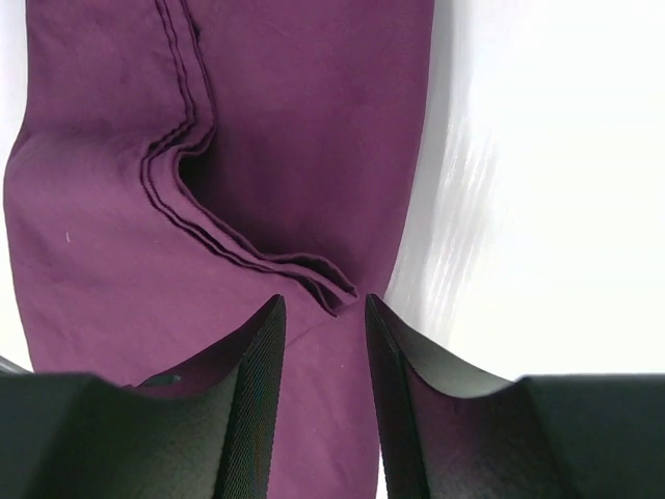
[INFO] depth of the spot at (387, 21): 18 cm
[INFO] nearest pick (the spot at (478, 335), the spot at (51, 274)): the spot at (478, 335)
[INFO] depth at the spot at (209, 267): 21 cm
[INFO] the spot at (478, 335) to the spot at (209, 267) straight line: 15 cm
